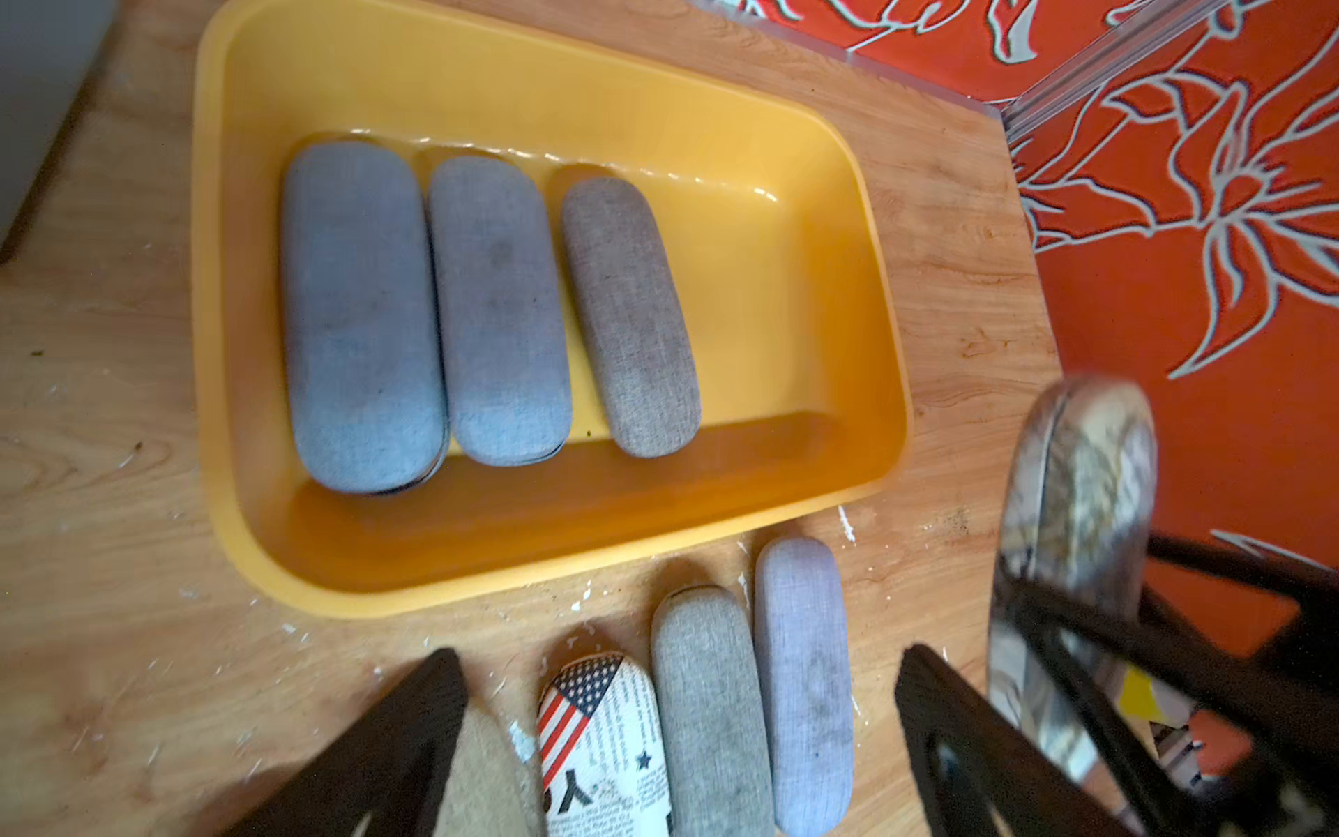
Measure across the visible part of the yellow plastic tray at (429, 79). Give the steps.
Actual size ≈ 35.6 cm
Opposite edges: (193, 309), (890, 301)
Apparent size = √((890 - 193)² + (309 - 301)²) = 697 px
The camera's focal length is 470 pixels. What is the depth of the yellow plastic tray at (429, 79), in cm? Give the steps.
Depth = focal length × actual size / apparent size = 470 × 35.6 / 697 = 24.0 cm
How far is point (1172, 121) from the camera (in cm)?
51.3
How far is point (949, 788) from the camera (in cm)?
8.0
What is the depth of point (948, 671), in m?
0.082
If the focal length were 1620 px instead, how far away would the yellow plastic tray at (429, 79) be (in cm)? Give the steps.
Depth = focal length × actual size / apparent size = 1620 × 35.6 / 697 = 82.7 cm
